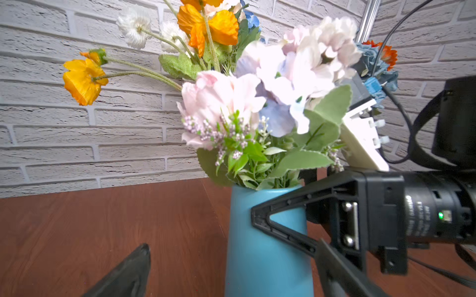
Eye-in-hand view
Before approaching the blue vase @ <268, 269>, how far must I move horizontally and vertically to be lined up? No need to be exact. Right: 3 centimetres / down: 5 centimetres.
Tell me how much farther the gripper must advance to line up with the blue vase @ <268, 269>. No need to be exact. Around 2 centimetres.
